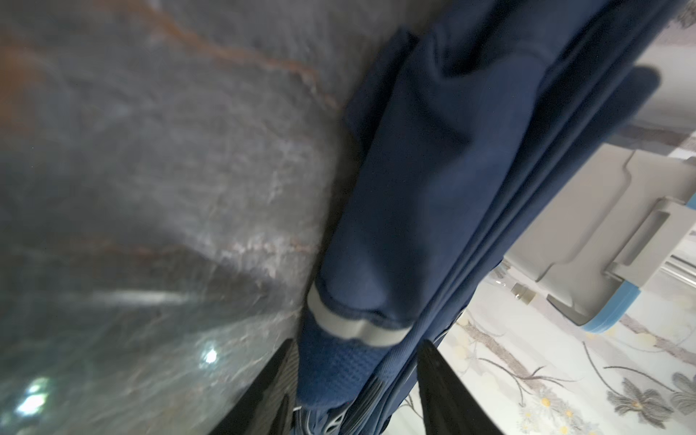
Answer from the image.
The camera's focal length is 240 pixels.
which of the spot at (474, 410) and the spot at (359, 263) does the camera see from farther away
Looks like the spot at (359, 263).
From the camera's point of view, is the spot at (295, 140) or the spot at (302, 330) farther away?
The spot at (302, 330) is deeper.
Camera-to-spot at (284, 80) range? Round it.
It's 0.05 m away.
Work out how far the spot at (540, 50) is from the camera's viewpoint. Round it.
0.06 m from the camera.
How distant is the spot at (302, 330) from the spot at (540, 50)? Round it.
Close to 0.12 m.
